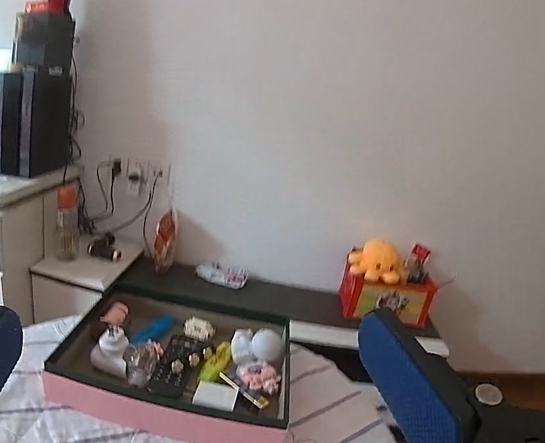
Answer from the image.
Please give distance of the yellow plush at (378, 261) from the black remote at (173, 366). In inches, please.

Just about 39.4 inches.

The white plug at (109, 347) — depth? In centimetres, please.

Its depth is about 45.3 centimetres.

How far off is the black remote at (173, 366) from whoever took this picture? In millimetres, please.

About 478 millimetres.

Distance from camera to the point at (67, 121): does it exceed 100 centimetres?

yep

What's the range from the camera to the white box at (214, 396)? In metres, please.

About 0.446 metres.

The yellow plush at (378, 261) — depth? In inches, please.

The depth is 53.3 inches.

